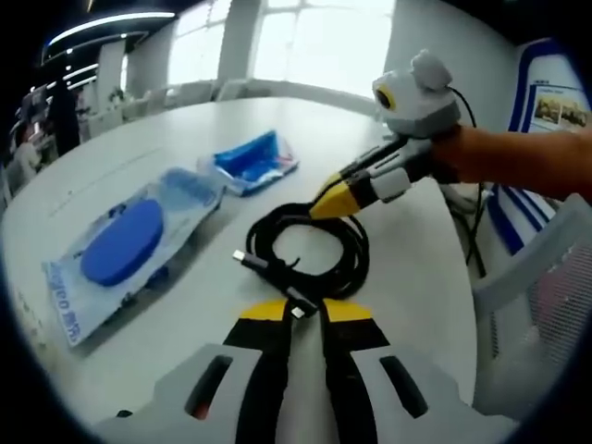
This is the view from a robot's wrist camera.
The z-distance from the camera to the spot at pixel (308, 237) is 186 mm.
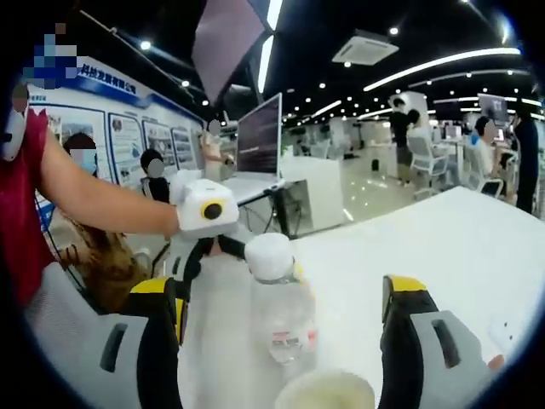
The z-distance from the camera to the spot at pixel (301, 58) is 2662 mm.
